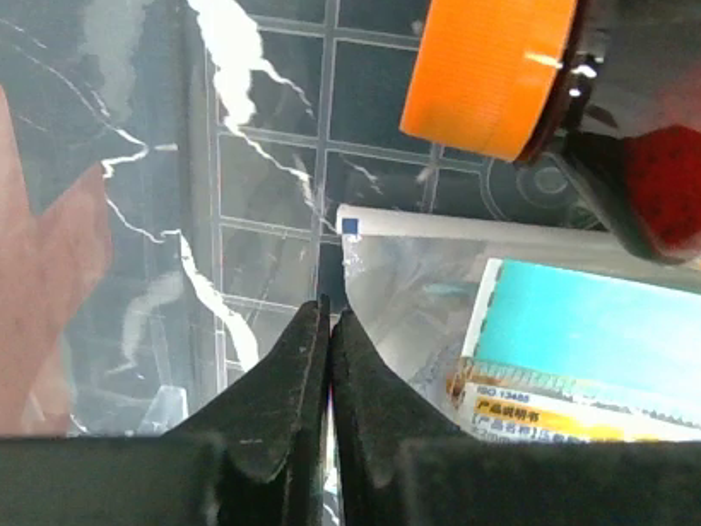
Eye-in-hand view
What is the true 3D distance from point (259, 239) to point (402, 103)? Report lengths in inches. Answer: 1.8
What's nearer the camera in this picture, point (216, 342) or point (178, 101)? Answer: point (178, 101)
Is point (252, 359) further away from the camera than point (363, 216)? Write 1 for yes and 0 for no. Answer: 1
